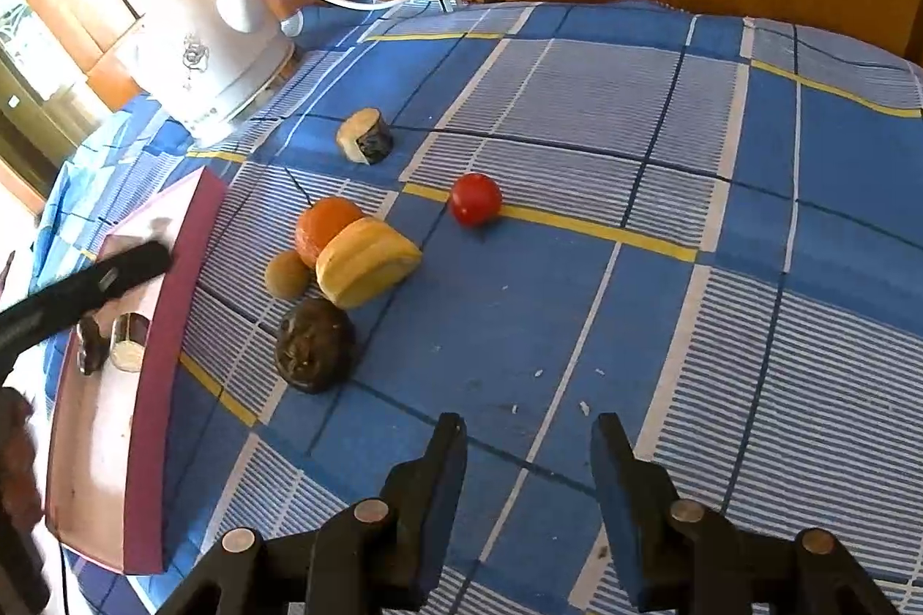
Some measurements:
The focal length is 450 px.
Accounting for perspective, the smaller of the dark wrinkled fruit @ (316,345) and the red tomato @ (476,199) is the red tomato.
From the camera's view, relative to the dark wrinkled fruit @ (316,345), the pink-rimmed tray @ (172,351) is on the left.
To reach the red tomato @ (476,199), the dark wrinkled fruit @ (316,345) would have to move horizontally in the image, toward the right.
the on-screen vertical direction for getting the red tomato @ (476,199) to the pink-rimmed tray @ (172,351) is down
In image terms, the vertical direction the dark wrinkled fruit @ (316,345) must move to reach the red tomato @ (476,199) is up.
